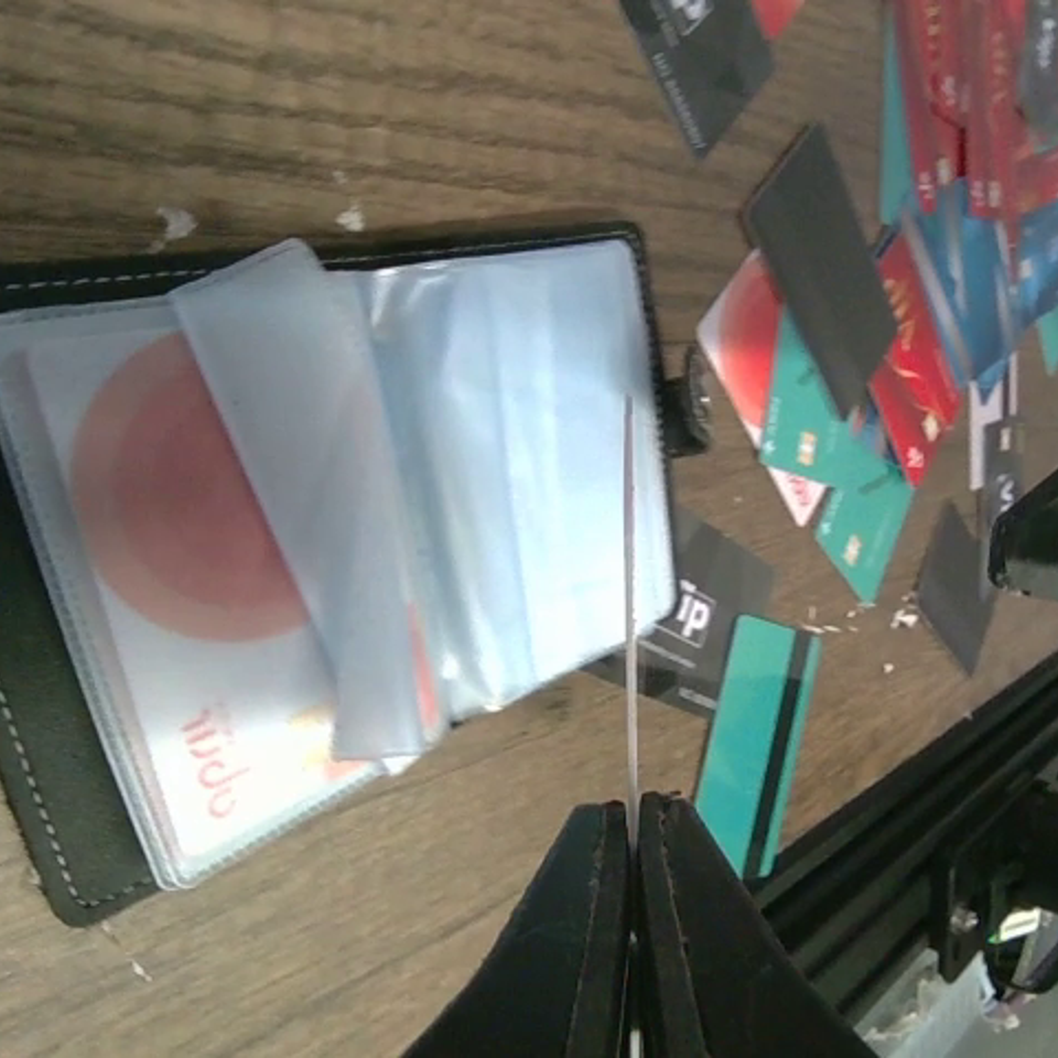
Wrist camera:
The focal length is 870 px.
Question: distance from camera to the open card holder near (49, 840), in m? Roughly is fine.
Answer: 0.14 m

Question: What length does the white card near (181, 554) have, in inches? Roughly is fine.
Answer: 4 in

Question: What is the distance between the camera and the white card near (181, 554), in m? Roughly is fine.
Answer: 0.14 m

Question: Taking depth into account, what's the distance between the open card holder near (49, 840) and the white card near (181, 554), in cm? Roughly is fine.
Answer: 5 cm

